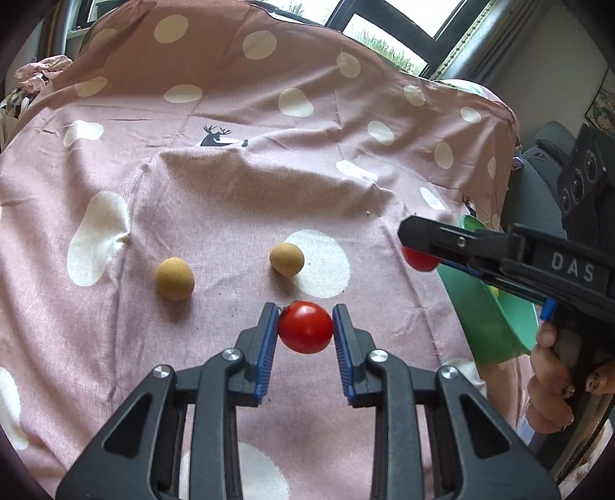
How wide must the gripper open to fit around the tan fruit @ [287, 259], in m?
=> Maybe 0.026 m.
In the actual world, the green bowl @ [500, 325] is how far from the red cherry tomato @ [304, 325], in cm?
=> ~18.7 cm
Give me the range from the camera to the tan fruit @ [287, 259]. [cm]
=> About 17.5 cm from the camera.
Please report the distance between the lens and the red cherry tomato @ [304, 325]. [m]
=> Approximately 0.105 m.
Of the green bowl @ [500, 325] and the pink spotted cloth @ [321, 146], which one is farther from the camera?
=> The pink spotted cloth.
